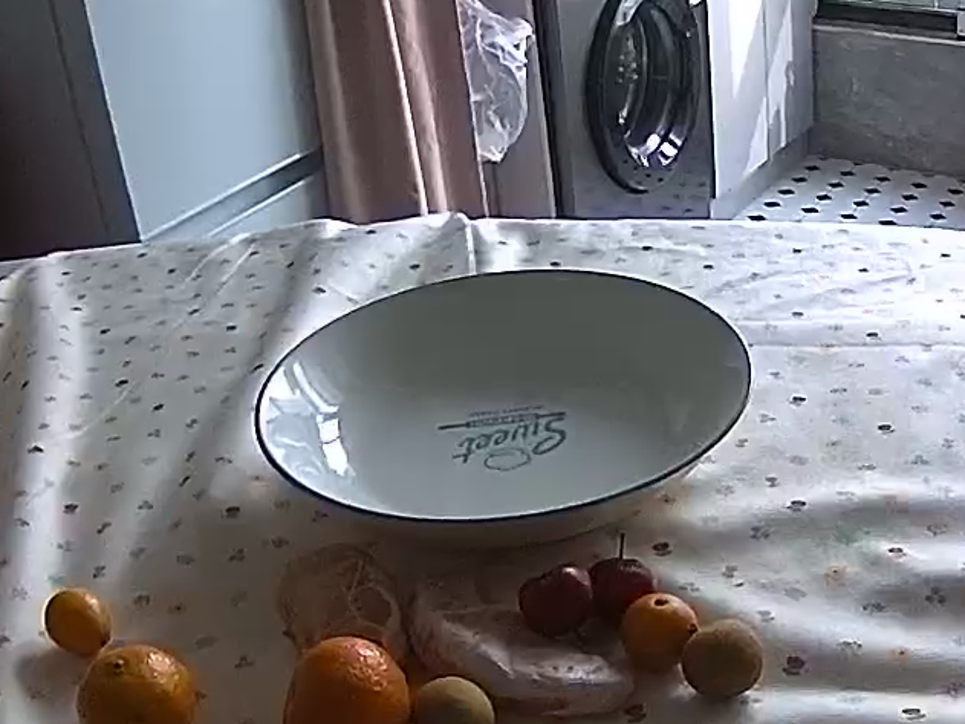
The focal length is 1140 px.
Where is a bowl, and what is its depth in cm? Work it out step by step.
Position in the image: (305, 404)
Edges: (256, 417), (750, 393)
Apparent span = √((750 - 256)² + (417 - 393)²) = 495 px
Physical span ≈ 20.2 cm
Depth = focal length · physical span / apparent span = 1140 · 20.2 / 495 = 46.5 cm
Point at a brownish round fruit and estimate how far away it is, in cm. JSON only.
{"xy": [453, 718], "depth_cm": 34.0}
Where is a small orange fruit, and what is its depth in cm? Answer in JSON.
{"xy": [659, 629], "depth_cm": 36.6}
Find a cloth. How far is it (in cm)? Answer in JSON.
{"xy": [855, 466], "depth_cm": 45.4}
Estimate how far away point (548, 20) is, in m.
1.758
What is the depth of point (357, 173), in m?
1.465
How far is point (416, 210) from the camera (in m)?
1.497
